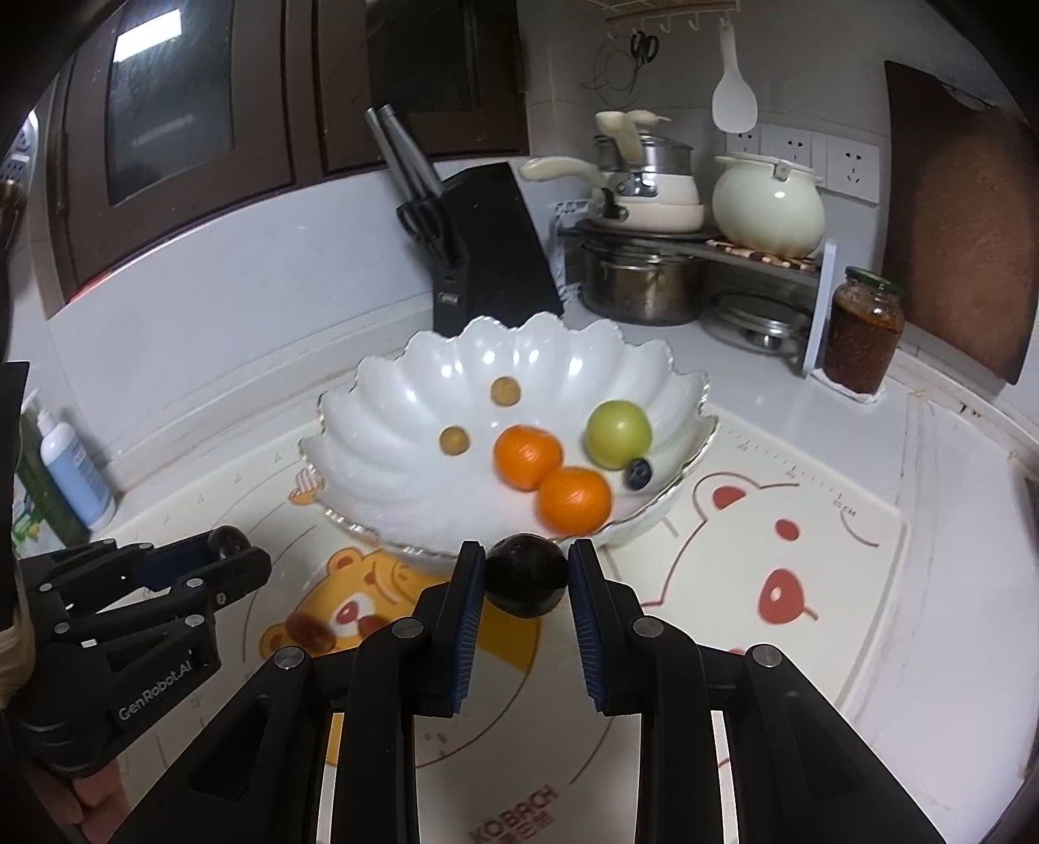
Prompt: Would the green fruit at pixel <618, 435> need a longer hook than the knife block at pixel <503, 280> to pull it in to the camera?
Response: no

Prompt: Would the blueberry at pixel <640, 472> need a longer hook than the knife block at pixel <503, 280> to pull it in to the camera?
Response: no

Prompt: A scan reads the image's pixels row by row starting from the bottom. Which does it reach first, the knife block at pixel <503, 280> or the blueberry?
Response: the blueberry

